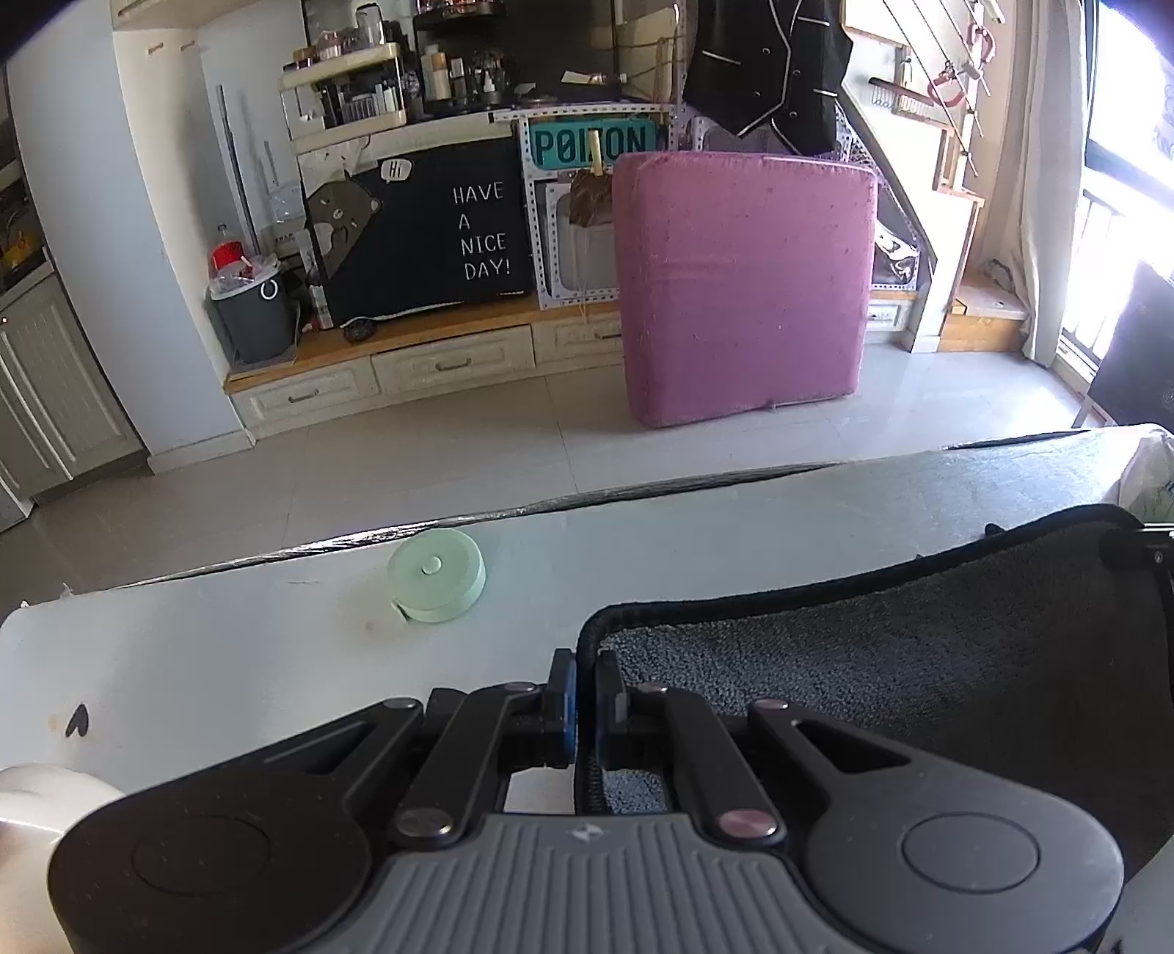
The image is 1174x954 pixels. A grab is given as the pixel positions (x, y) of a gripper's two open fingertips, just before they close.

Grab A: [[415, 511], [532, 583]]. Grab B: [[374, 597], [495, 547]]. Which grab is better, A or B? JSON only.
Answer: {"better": "B", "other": "slips"}

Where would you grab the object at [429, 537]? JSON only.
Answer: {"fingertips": [[373, 605], [501, 550]]}

